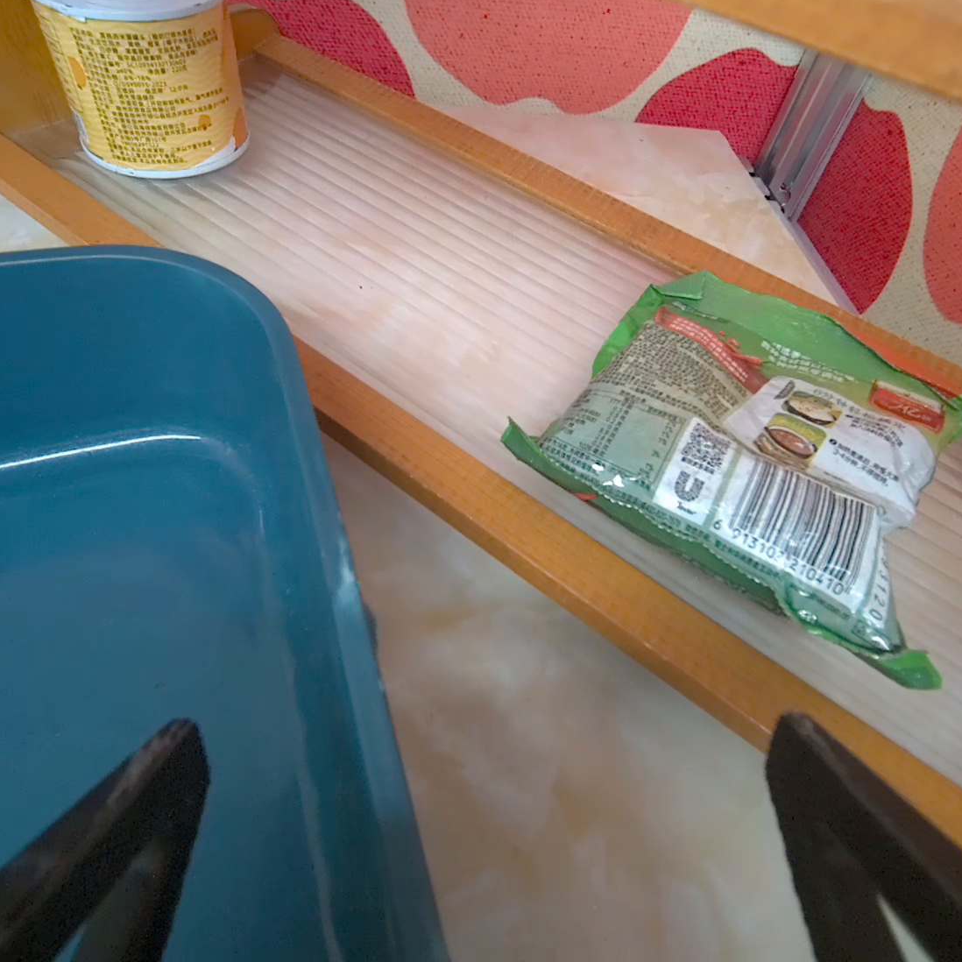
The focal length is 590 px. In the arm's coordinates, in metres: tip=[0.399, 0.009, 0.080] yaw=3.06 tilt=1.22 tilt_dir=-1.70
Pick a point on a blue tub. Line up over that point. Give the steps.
Blue tub: pixel (0, 267)
Spot straight below the gripper: (447, 835)
Gap right in the image: about -0.132 m
Gap up in the image: about 0.106 m
Image right, in the arm's axes = (cos(yaw), sin(yaw)) = (cos(3.06), sin(3.06)) = (-0.997, 0.082)
Image up, in the arm's axes = (-sin(yaw), cos(yaw)) = (-0.082, -0.997)
Move = gap right * image right + gap up * image up = -0.132 * (-0.997, 0.082) + 0.106 * (-0.082, -0.997) = (0.123, -0.117) m
New position = tip + move = (0.399, 0.009) + (0.123, -0.117) = (0.522, -0.108) m
Length of the move = sqrt(0.123^2 + (-0.117)^2) = 0.170 m
Lined up before the move (within 0.02 m)? 0.170 >= 0.02, so no
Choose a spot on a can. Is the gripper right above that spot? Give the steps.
Can: pixel (136, 66)
Spot straight below the gripper: (447, 835)
Gap right in the image: about -0.144 m
Gap up in the image: about 0.230 m
Image right, in the arm's axes = (cos(yaw), sin(yaw)) = (cos(3.06), sin(3.06)) = (-0.997, 0.082)
Image up, in the arm's axes = (-sin(yaw), cos(yaw)) = (-0.082, -0.997)
Move = gap right * image right + gap up * image up = -0.144 * (-0.997, 0.082) + 0.230 * (-0.082, -0.997) = (0.125, -0.241) m
New position = tip + move = (0.399, 0.009) + (0.125, -0.241) = (0.524, -0.232) m
Length of the move = sqrt(0.125^2 + (-0.241)^2) = 0.271 m
Lined up (within 0.02 m)? 0.271 >= 0.02, so no
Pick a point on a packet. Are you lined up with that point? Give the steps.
Packet: pixel (753, 464)
Spot straight below the gripper: (447, 835)
Gap right in the image: about 0.081 m
Gap up in the image: about 0.080 m
Image right, in the arm's axes = (cos(yaw), sin(yaw)) = (cos(3.06), sin(3.06)) = (-0.997, 0.082)
Image up, in the arm's axes = (-sin(yaw), cos(yaw)) = (-0.082, -0.997)
Move = gap right * image right + gap up * image up = 0.081 * (-0.997, 0.082) + 0.080 * (-0.082, -0.997) = (-0.087, -0.073) m
New position = tip + move = (0.399, 0.009) + (-0.087, -0.073) = (0.312, -0.064) m
Length of the move = sqrt((-0.087)^2 + (-0.073)^2) = 0.114 m
Lined up (within 0.02 m)? 0.114 >= 0.02, so no
